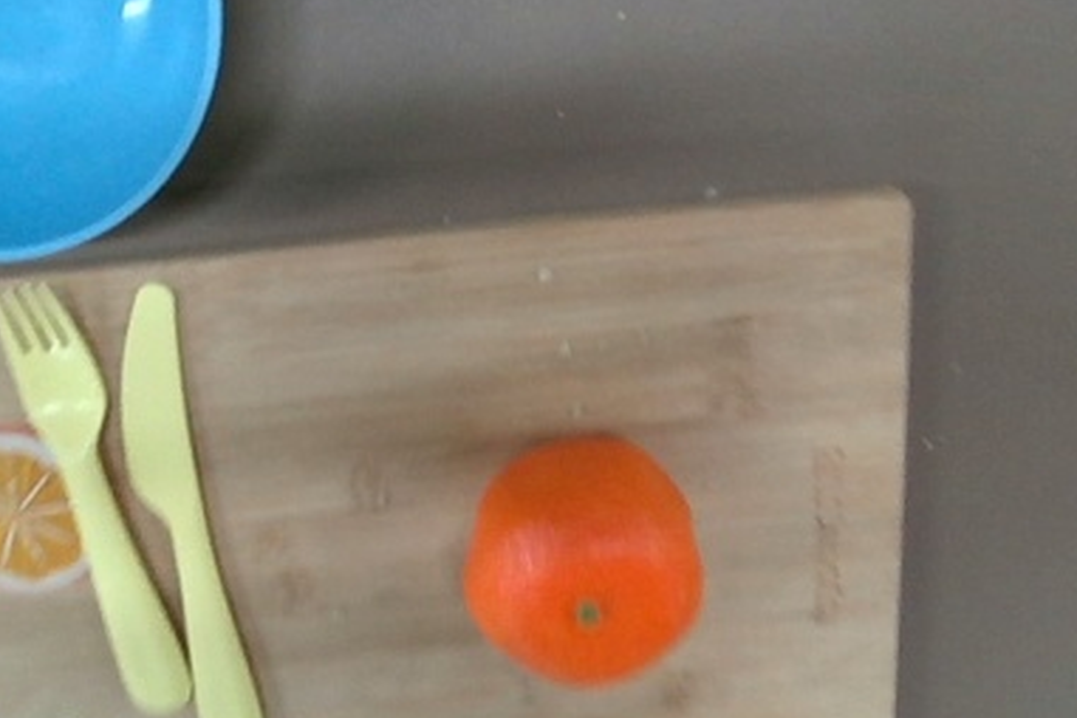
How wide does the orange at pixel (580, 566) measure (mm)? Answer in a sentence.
The orange at pixel (580, 566) measures 68 mm across.
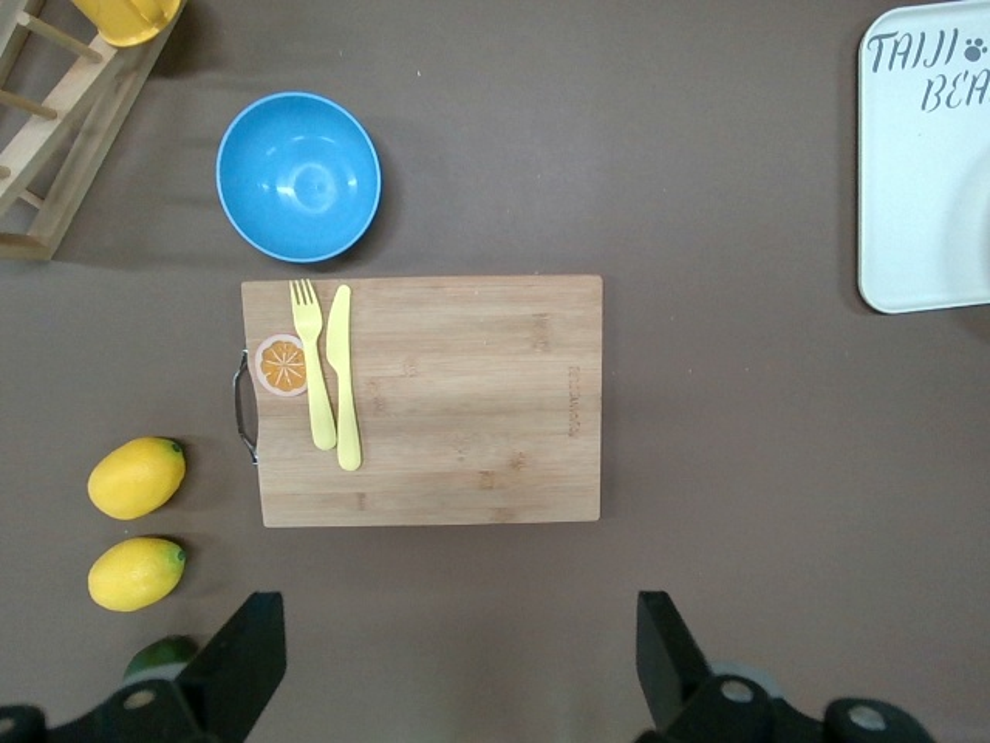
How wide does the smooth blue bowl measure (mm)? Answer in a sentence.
The smooth blue bowl measures 131 mm across.
